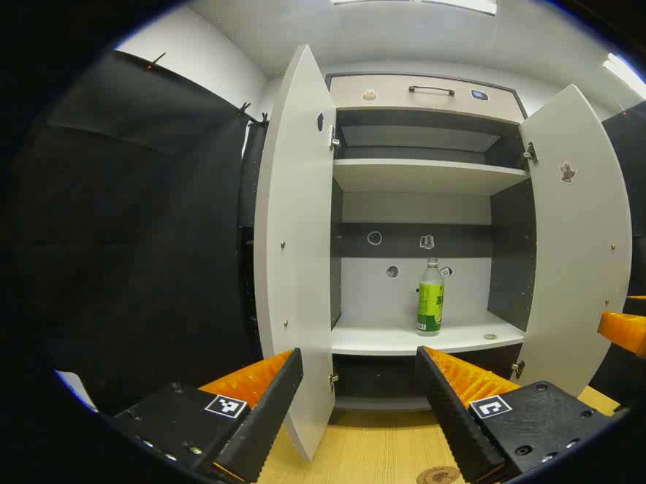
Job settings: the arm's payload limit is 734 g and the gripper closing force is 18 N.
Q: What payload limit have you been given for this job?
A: The payload limit for this job is 734 g.
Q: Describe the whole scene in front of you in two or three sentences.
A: A cabinet with pale doors and shelves stands open ahead of you, with a bottle on one of its shelves and a closed drawer at the top. Dark sheeting covers the wall to the left, and the surface below the cabinet looks like light wood. Your black and orange gripper fingers reach in from the bottom of the view.
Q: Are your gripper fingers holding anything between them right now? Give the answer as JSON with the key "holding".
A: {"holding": false}
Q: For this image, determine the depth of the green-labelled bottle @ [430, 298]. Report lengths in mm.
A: Its depth is about 472 mm.
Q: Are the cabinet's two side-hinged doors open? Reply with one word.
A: Yes
